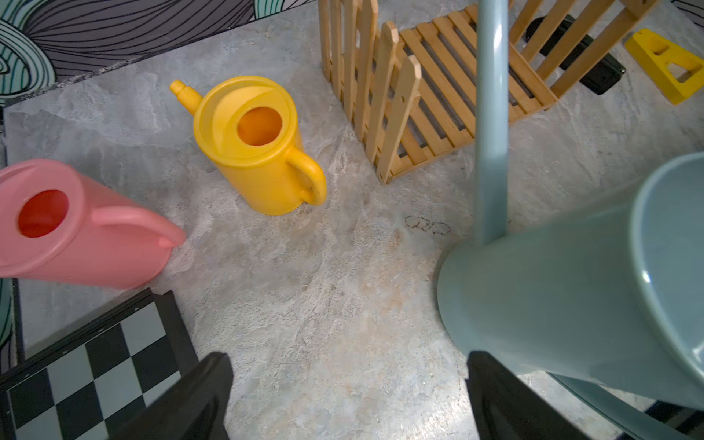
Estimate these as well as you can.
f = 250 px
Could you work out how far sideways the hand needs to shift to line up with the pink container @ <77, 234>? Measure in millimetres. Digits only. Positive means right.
-218
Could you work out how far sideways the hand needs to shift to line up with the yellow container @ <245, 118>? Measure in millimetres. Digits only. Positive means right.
-96
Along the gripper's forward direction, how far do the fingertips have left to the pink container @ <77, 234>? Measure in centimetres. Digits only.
11
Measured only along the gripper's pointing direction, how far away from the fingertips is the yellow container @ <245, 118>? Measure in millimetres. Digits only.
187
